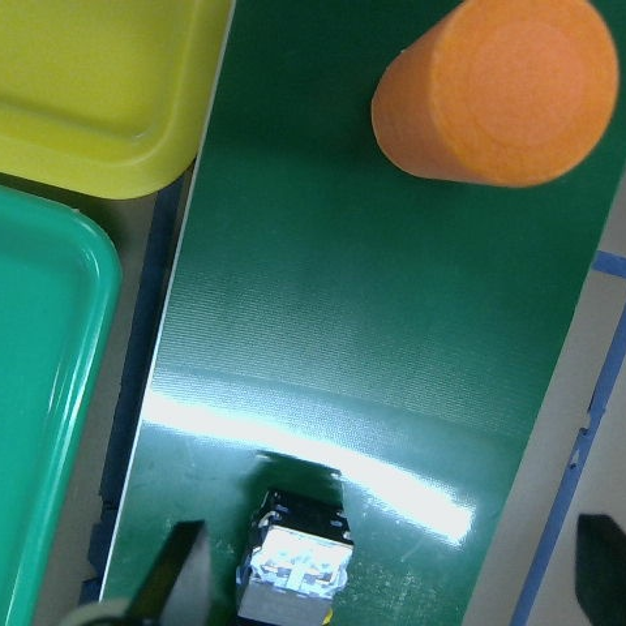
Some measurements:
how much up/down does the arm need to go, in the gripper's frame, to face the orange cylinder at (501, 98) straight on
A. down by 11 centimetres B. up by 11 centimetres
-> B.
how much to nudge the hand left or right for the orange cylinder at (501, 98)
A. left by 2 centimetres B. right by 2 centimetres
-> B.
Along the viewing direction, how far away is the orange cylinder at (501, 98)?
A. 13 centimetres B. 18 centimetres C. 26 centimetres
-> A.
